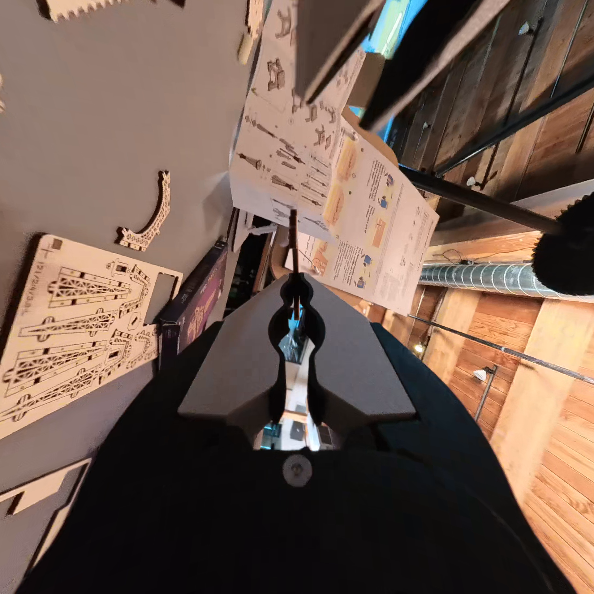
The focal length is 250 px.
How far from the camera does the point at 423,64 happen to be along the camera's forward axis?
0.242 ft

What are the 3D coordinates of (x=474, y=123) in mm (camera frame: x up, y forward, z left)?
(2906, 4176, -2978)

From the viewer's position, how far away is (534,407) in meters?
2.104

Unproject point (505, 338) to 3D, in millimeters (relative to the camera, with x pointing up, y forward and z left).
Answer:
(-459, 2750, -2306)

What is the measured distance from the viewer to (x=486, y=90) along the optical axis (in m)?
4.086

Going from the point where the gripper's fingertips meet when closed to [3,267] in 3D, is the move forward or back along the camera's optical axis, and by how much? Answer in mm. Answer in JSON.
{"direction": "back", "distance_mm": 60}

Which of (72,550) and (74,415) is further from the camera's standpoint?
(74,415)

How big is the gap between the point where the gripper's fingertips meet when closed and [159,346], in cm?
18.0

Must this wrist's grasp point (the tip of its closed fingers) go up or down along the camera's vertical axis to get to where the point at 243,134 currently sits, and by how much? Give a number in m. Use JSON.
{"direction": "up", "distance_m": 0.195}

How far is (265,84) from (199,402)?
0.395 metres

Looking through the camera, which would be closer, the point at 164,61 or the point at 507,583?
the point at 507,583

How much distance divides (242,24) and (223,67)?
57 mm

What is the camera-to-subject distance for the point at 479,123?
4.082 m

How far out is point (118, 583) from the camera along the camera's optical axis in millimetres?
37

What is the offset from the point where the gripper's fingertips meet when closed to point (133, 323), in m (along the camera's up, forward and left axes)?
(-0.035, 0.038, 0.125)

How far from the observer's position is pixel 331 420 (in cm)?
7.2

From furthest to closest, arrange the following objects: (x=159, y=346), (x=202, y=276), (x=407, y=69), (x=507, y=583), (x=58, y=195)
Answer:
(x=202, y=276), (x=159, y=346), (x=58, y=195), (x=407, y=69), (x=507, y=583)

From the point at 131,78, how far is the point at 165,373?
151 mm

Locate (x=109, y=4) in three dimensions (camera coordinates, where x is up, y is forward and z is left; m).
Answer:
(0.123, 0.104, 0.079)

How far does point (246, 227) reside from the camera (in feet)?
1.806

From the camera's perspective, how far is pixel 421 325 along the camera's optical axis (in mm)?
4229

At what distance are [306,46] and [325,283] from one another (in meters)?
0.401

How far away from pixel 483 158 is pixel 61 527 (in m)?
5.298

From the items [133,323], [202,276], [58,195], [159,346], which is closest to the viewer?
[58,195]

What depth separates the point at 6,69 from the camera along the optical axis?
77mm

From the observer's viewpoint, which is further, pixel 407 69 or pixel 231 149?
pixel 231 149

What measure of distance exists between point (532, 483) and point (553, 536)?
0.336m
